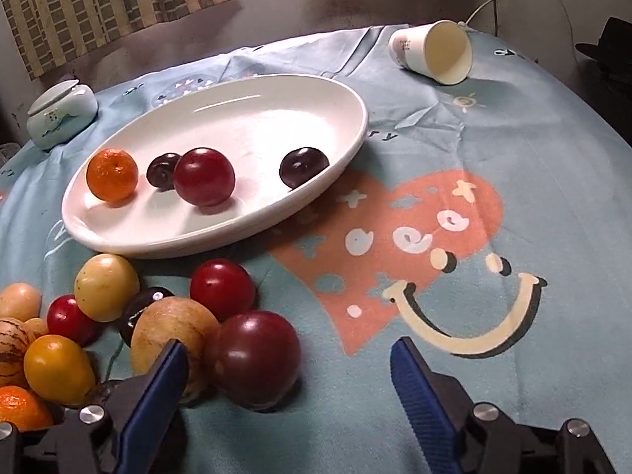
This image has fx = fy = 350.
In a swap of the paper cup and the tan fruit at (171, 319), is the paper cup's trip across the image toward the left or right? left
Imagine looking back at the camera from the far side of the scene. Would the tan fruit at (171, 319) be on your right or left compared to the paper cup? right
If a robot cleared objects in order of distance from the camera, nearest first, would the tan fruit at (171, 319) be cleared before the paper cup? yes
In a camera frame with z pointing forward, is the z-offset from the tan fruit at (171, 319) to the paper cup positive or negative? positive
